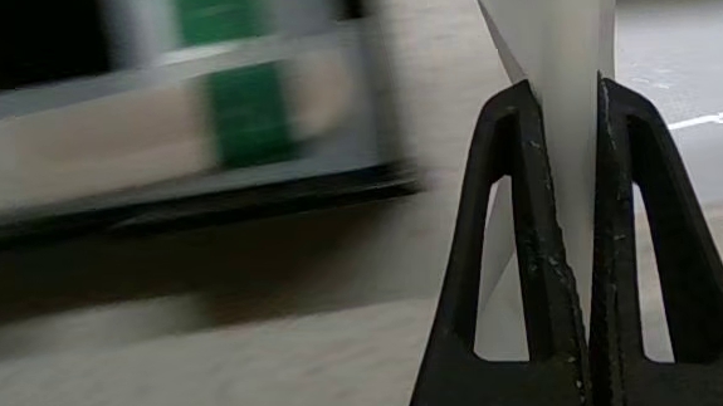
Operator: In this picture, how far from the camera is pixel (x=341, y=155)? Tell me briefly.
Robot: Estimated at 23.5 centimetres.
Operator: Is pixel (x=155, y=307) out past 12 centimetres from the camera?
Robot: yes
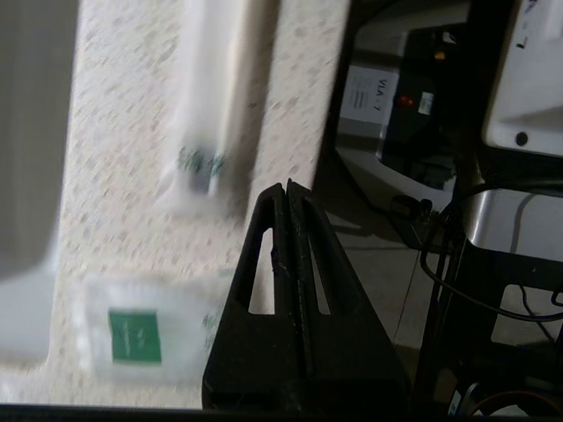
Operator: In this picture, how far from the camera is the square pouch located at (x=136, y=328)? Tell me briefly.
Robot: Estimated at 19.0 centimetres.
Operator: Is pixel (x=132, y=262) out past 40 centimetres from the camera?
Robot: no
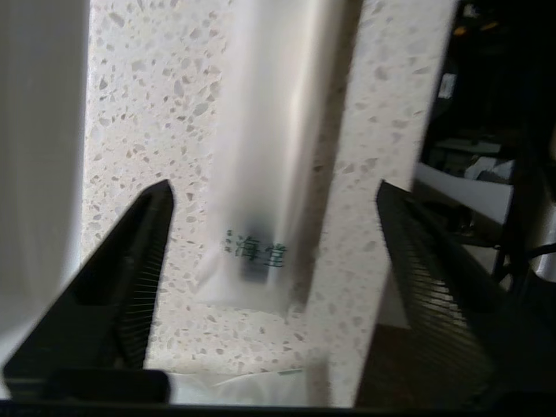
Operator: In this picture, how far from the camera is the packet located at (x=267, y=145)? Tell me briefly.
Robot: Estimated at 13.6 centimetres.
Operator: Is pixel (x=25, y=292) out past 20 centimetres from the camera?
Robot: yes
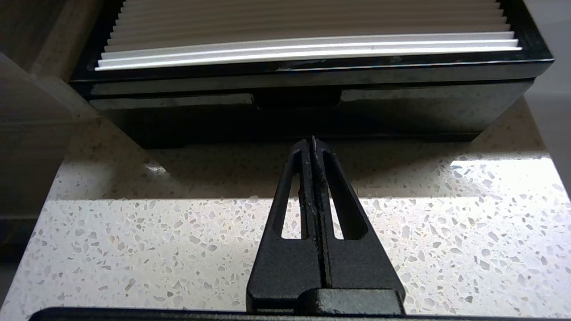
Operator: In this picture, how far from the camera is the handle notch located at (x=296, y=96)? Tell me briefly.
Robot: Estimated at 14.9 centimetres.
Operator: Is pixel (x=201, y=193) out past 8 centimetres from the camera?
Robot: yes
